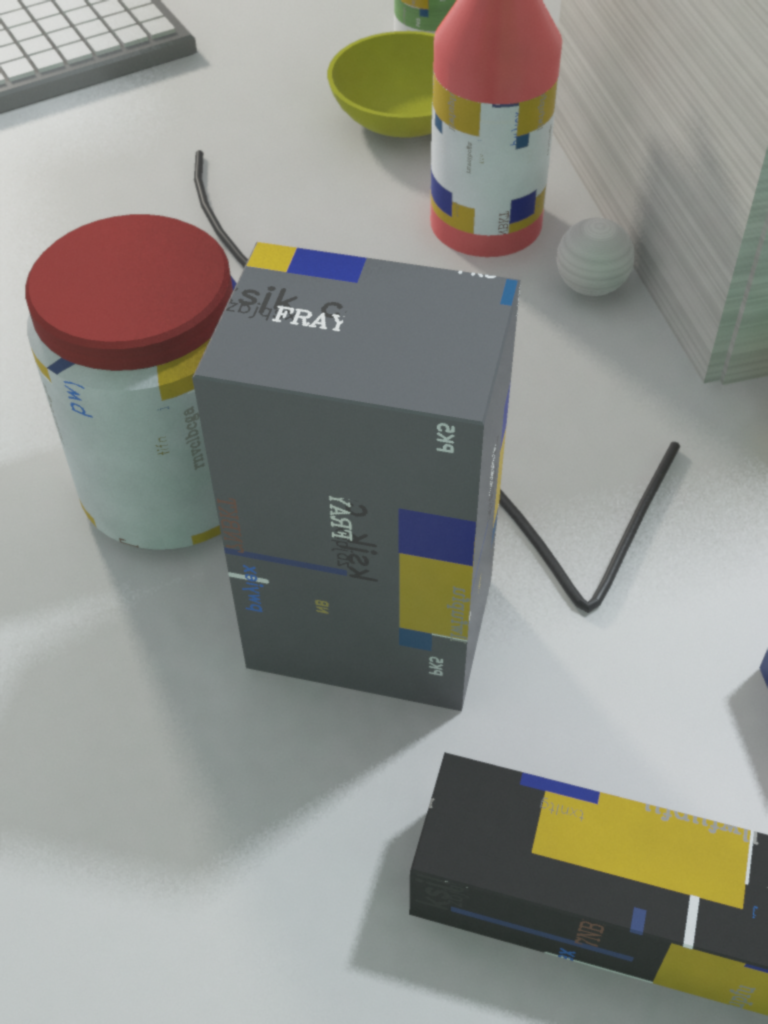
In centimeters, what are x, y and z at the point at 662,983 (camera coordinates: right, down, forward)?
(9.5, 16.2, 42.0)

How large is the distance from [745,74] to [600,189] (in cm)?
18.1

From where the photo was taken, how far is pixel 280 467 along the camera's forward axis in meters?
0.398

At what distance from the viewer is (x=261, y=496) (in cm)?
41.2

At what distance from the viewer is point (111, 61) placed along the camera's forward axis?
77.2 centimetres

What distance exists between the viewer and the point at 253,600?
1.520 ft

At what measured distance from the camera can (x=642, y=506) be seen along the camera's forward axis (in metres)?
0.550

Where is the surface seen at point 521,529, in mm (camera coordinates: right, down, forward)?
(61, 8, 546)

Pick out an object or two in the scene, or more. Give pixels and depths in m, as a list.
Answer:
- jar [131,370]: 0.460 m
- ball [595,256]: 0.617 m

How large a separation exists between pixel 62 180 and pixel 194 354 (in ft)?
1.003

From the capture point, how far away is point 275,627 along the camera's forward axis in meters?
0.474

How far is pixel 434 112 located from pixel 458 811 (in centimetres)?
36.9

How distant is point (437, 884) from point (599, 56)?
446 mm

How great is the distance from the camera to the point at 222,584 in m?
0.532

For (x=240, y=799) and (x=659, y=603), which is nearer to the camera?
(x=240, y=799)

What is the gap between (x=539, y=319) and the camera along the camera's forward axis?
25.05 inches

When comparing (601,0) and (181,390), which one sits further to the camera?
(601,0)

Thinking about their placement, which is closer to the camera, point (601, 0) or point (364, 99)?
point (601, 0)
